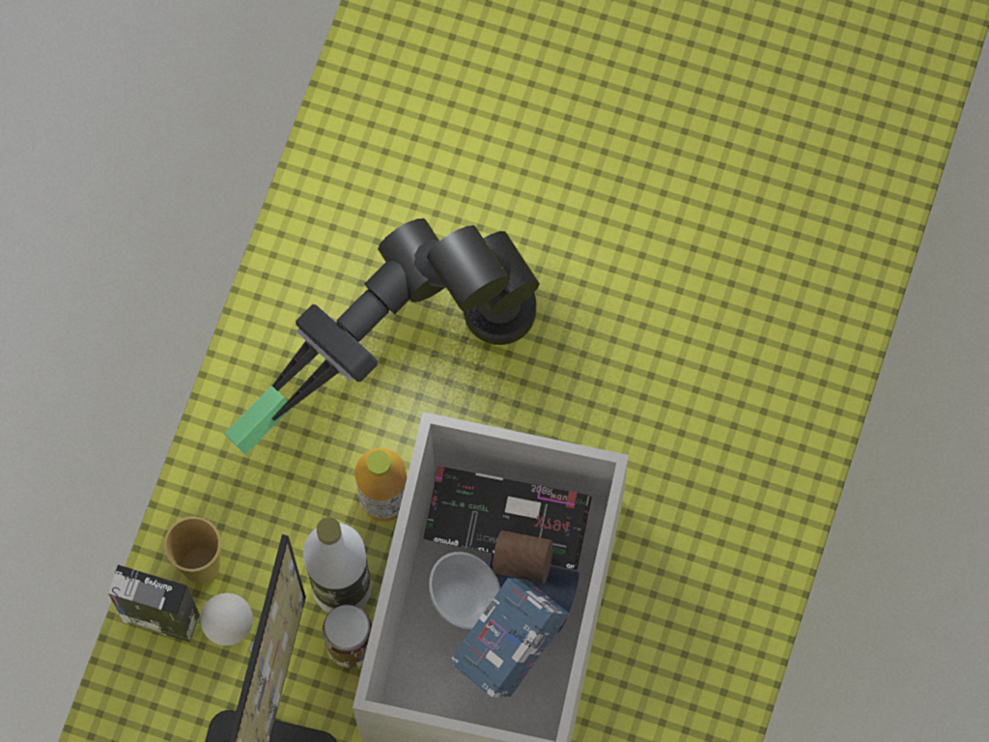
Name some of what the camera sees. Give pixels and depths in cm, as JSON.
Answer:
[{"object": "bottle", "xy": [337, 565], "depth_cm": 388.2}, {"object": "block", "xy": [256, 421], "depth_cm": 399.9}]

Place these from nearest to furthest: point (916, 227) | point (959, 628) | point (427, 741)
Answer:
point (427, 741) < point (916, 227) < point (959, 628)

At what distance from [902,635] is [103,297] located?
135.3 cm

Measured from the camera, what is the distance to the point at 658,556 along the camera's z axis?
4104mm

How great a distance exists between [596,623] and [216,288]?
118.9 centimetres

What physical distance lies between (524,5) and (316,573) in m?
0.900

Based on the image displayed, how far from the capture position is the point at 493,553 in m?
3.996

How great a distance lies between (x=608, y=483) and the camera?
401.5cm

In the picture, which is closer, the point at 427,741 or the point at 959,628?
the point at 427,741

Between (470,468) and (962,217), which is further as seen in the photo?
(962,217)

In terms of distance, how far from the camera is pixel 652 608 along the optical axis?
4.084m

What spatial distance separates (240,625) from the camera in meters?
4.025

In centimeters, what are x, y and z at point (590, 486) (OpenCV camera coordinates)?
(12.2, 14.7, 404.7)

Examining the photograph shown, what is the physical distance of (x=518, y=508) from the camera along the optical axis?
13.037 ft

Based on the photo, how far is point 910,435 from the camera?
16.183 ft

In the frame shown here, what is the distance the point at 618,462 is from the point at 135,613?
2.104 feet

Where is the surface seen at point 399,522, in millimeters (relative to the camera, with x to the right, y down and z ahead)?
(-117, 185, 3894)

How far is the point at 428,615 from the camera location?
408.1 centimetres
